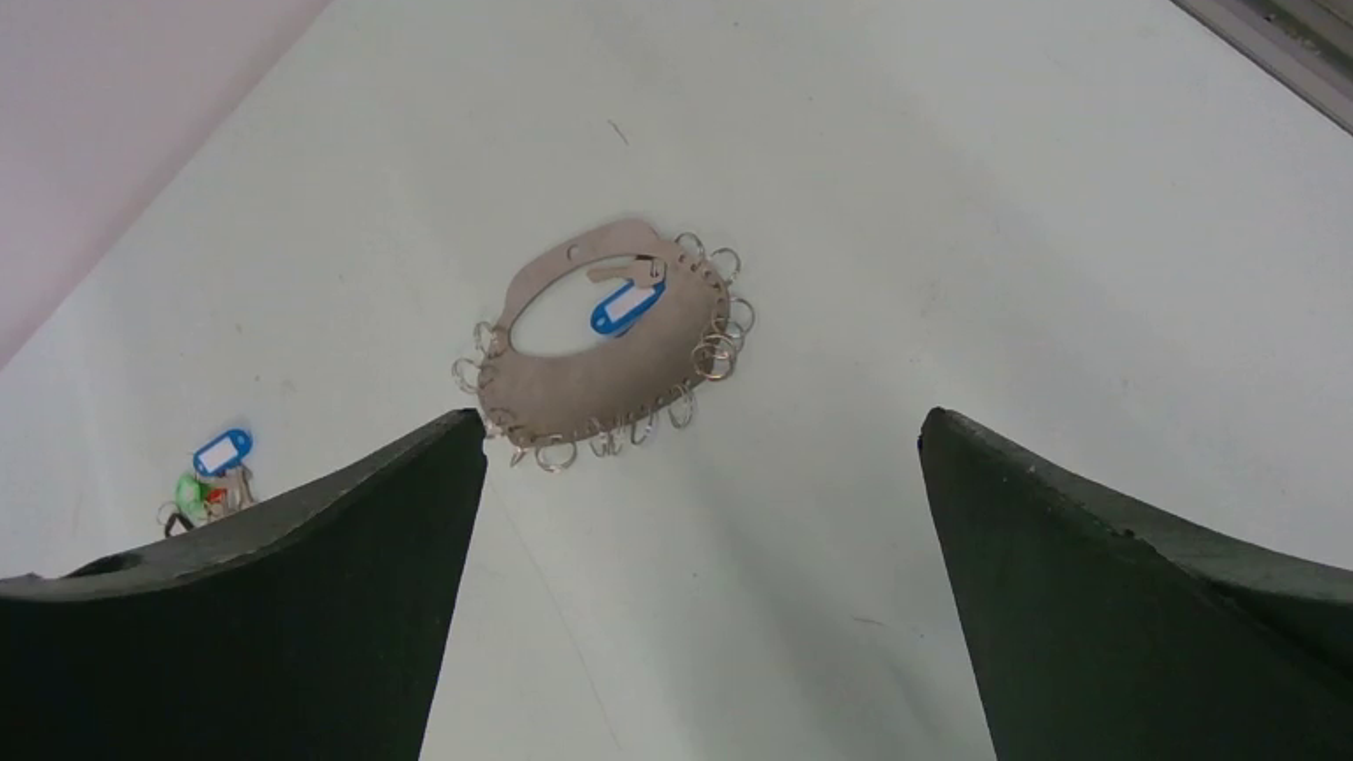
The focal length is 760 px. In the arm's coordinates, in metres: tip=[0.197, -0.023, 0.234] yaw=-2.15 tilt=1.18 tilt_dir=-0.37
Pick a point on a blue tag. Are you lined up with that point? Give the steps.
Blue tag: pixel (629, 303)
Going straight down, the gripper lands at: (929, 488)
Error right in the picture ≈ -0.159 m
Error up in the picture ≈ 0.108 m
Picture right, in the arm's axes = (cos(yaw), sin(yaw)) = (cos(-2.15), sin(-2.15)) = (-0.547, -0.837)
Picture up, in the arm's axes = (-sin(yaw), cos(yaw)) = (0.837, -0.547)
Move = error right · picture right + error up · picture up = -0.159 · (-0.547, -0.837) + 0.108 · (0.837, -0.547) = (0.177, 0.074) m
New position = tip + move = (0.197, -0.023) + (0.177, 0.074) = (0.374, 0.051) m
Length of the move = √(0.177² + 0.074²) = 0.192 m
Lined up (within 0.02 m)? 0.192 ≥ 0.02, so no
